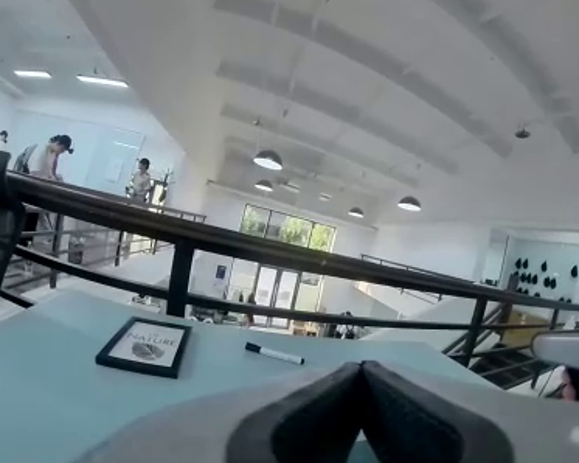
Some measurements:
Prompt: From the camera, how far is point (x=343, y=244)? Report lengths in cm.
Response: About 661.1 cm from the camera.

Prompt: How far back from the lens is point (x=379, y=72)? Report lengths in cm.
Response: I'd estimate 281.8 cm.

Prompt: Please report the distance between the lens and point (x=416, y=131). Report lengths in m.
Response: Around 3.865 m.

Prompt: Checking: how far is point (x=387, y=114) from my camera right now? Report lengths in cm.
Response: Estimated at 379.7 cm.

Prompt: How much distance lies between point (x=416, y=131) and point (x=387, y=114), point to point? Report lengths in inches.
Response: Best guess: 27.2 in.

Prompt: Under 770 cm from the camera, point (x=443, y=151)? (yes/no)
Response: Yes

